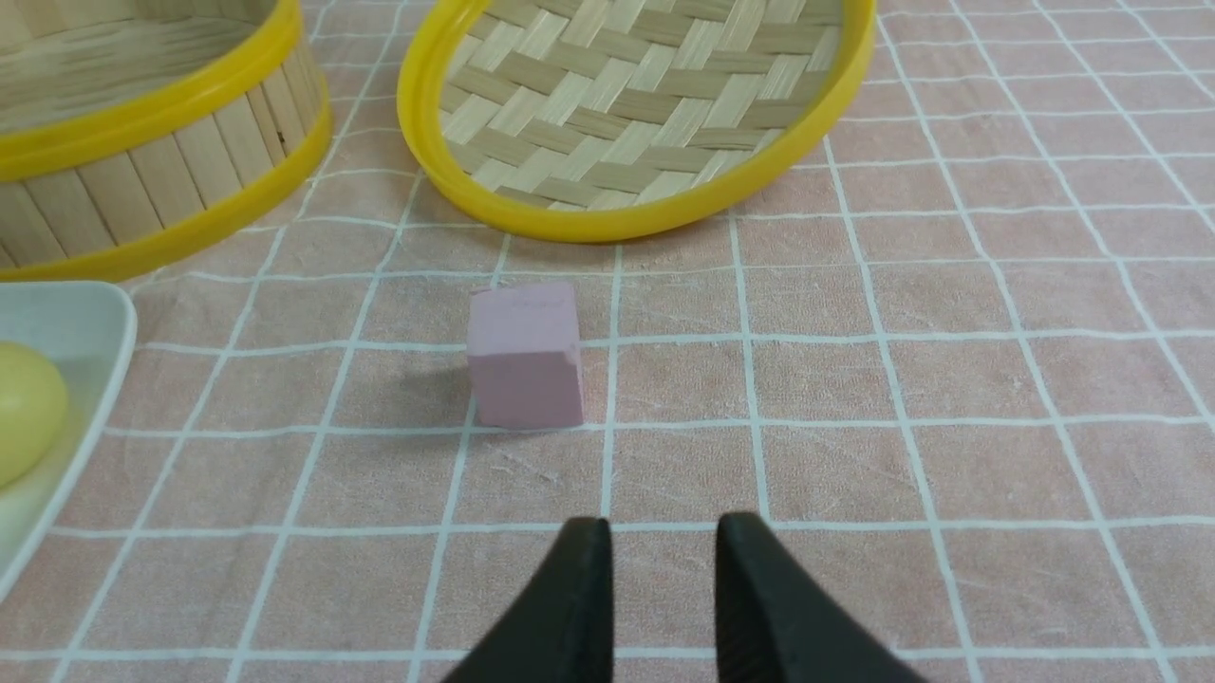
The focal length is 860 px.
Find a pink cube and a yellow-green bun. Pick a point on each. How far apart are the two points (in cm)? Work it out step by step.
Pink cube: pixel (526, 356), depth ≈ 26.3 cm
Yellow-green bun: pixel (24, 407), depth ≈ 26.1 cm
Difference across the image ≈ 15.2 cm
Depth difference = 26.3 - 26.1 = 0.2 cm
Total distance = sqrt(difference across the image^2 + depth difference^2) = sqrt(15.2^2 + 0.2^2) = 15.2 cm
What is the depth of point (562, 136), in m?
0.404
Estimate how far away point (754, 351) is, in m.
0.307
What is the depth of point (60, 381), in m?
0.278
